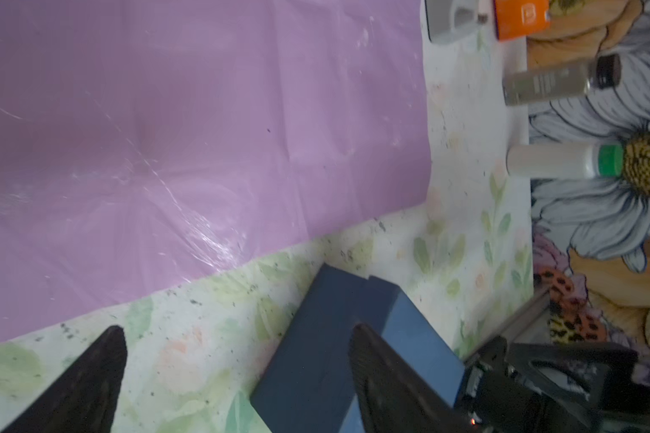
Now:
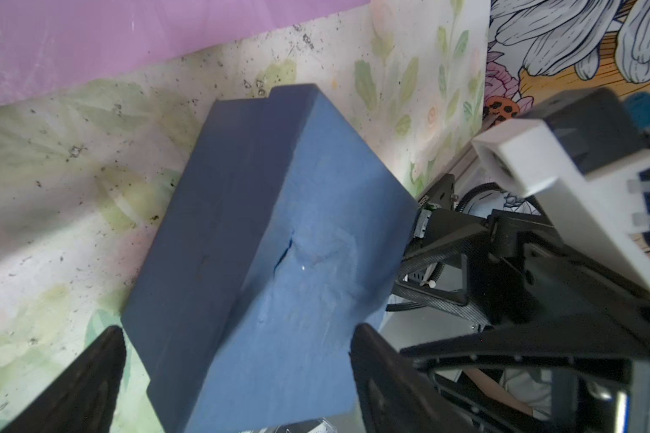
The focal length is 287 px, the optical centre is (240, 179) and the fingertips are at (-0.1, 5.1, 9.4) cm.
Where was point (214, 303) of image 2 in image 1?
[334, 408]
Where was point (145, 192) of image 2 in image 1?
[277, 316]
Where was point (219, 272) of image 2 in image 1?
[336, 388]
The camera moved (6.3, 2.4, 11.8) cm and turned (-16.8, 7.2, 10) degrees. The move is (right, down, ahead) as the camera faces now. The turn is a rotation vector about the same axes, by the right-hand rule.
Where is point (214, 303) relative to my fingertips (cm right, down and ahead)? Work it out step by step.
Match in image 1: (334, 408)
Lens distortion: small
Corrected for the turn = (334, 408) rotated by (16.8, -7.2, -10) degrees = (309, 276)
Parallax in x = 309 - 214 = 95 px
Pixels from centre = 309 - 240 = 69 px
Depth = (focal length × move right - pixels from centre × move ahead) / parallax = (287 × 6.3 - 69 × 11.8) / 95 = (1808.1 - 814.2) / 95 = 993.9 / 95 = 10.5 cm
Right of the camera ≈ -0.9 cm
Down from the camera ≈ 4.2 cm
From the fingertips = (right, down, depth) - fingertips = (-0.9, 4.2, 10.5) - (-0.1, 5.1, 9.4) = (-0.8, -0.9, 1.1) cm
Between the fingers? maybe
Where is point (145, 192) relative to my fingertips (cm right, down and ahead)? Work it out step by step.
Match in image 1: (277, 316)
Lens distortion: small
Corrected for the turn = (277, 316) rotated by (16.8, -7.2, -10) degrees = (253, 218)
Parallax in x = 253 - 145 = 108 px
Pixels from centre = 253 - 240 = 13 px
Depth = (focal length × move right - pixels from centre × move ahead) / parallax = (287 × 6.3 - 13 × 11.8) / 108 = (1808.1 - 153.4) / 108 = 1654.7 / 108 = 15.3 cm
Right of the camera = (x - centre x) × depth / focal length = (145 - 240) × 15.3 / 287 = -5.1 cm
Down from the camera = (y - centre y) × depth / focal length = (192 - 179) × 15.3 / 287 = 0.7 cm
From the fingertips = (right, down, depth) - fingertips = (-5.1, 0.7, 15.3) - (-0.1, 5.1, 9.4) = (-5.0, -4.4, 5.9) cm
Between the fingers? no
